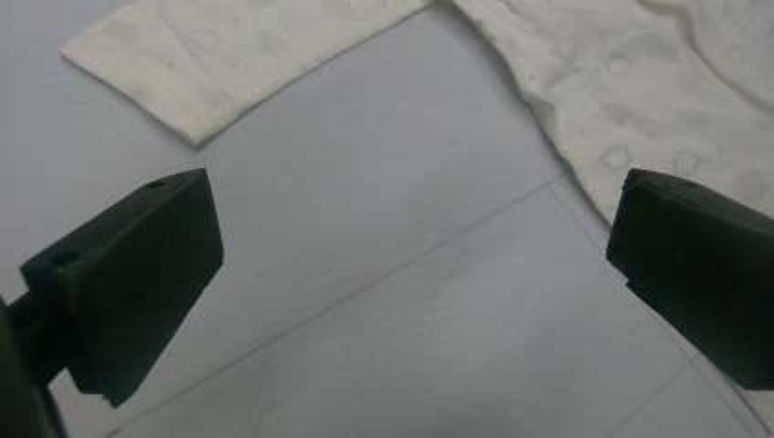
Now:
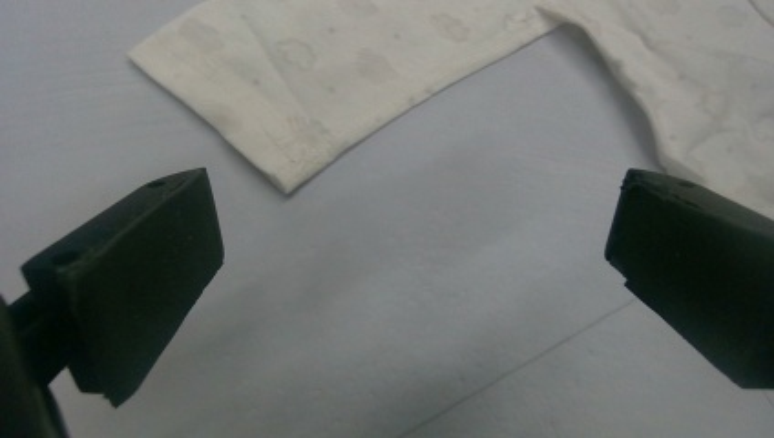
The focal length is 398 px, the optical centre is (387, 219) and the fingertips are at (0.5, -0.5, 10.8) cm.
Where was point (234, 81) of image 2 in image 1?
[151, 64]
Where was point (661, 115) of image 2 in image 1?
[521, 61]
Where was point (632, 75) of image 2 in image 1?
[491, 30]
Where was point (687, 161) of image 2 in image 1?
[546, 96]
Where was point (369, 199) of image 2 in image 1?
[267, 146]
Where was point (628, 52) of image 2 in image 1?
[495, 15]
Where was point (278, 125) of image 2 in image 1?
[188, 94]
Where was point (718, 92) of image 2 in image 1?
[567, 38]
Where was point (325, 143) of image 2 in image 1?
[228, 105]
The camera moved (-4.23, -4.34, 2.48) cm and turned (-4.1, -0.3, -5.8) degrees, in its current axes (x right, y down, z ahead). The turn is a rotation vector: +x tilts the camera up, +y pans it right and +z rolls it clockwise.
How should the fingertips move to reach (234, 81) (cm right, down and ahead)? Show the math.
In image 1: (151, 64)
Lens distortion: small
Corrected for the turn = (151, 64) rotated by (4.1, 0.3, 5.8) degrees = (165, 7)
Disparity in y = 7 − 81 = -74 px
Pixels from centre = 7 − 219 = -212 px
Depth = (focal length × move down − pixels from centre × move ahead) ÷ disparity = (398 × (-4.34) − (-212) × 2.48) ÷ (-74) = (-1727.32 − (-525.76)) ÷ (-74) = -1201.56 ÷ (-74) = 16.2 cm
Right of the camera = (x − centre x) × depth ÷ focal length = (234 − 387) × 16.2 ÷ 398 = -6.2 cm
Down from the camera = (y − centre y) × depth ÷ focal length = (81 − 219) × 16.2 ÷ 398 = -5.6 cm
Offset = (right, down, depth) − fingertips = (-6.2, -5.6, 16.2) − (0.5, -0.5, 10.8) = (-6.7, -5.1, 5.4) cm
Would the fingertips close on that exact spot? no
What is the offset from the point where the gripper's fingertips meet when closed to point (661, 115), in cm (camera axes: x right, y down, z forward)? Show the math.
In image 1: (521, 61)
Lens distortion: small
Corrected for the turn = (521, 61) rotated by (4.1, 0.3, 5.8) degrees = (545, 42)
Disparity in x = 545 − 661 = -116 px
Pixels from centre = 545 − 387 = 158 px
Depth = (focal length × move right − pixels from centre × move ahead) ÷ disparity = (398 × (-4.23) − 158 × 2.48) ÷ (-116) = (-1683.54 − 391.84) ÷ (-116) = -2075.38 ÷ (-116) = 17.9 cm
Right of the camera ≈ 12.5 cm
Down from the camera ≈ -4.7 cm
Offset = (right, down, depth) − fingertips = (12.5, -4.7, 17.9) − (0.5, -0.5, 10.8) = (12.0, -4.2, 7.1) cm
Would the fingertips close on that exact spot? no
